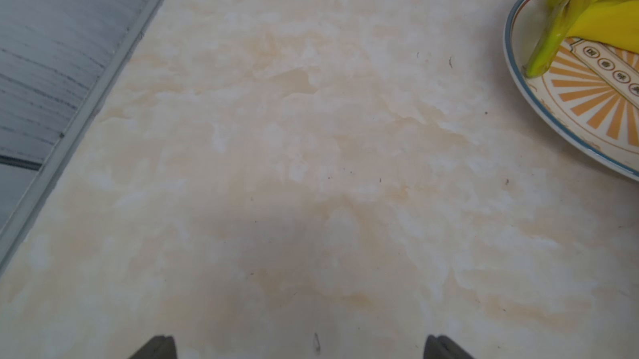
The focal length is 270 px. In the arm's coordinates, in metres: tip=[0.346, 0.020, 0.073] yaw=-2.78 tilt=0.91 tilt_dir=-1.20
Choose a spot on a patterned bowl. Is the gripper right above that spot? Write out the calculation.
Patterned bowl: pixel (599, 98)
Going straight down, the gripper lands at: (289, 330)
Error right in the image ≈ 0.238 m
Error up in the image ≈ 0.147 m
Image right, in the arm's axes = (cos(yaw), sin(yaw)) = (cos(-2.78), sin(-2.78)) = (-0.935, -0.354)
Image up, in the arm's axes = (-sin(yaw), cos(yaw)) = (0.354, -0.935)
Move = error right * image right + error up * image up = 0.238 * (-0.935, -0.354) + 0.147 * (0.354, -0.935) = (-0.170, -0.222) m
Goal = tip + move = (0.346, 0.020) + (-0.170, -0.222) = (0.176, -0.202) m
Length of the move = sqrt((-0.170)^2 + (-0.222)^2) = 0.280 m
Lined up (within 0.02 m)? 0.280 >= 0.02, so no
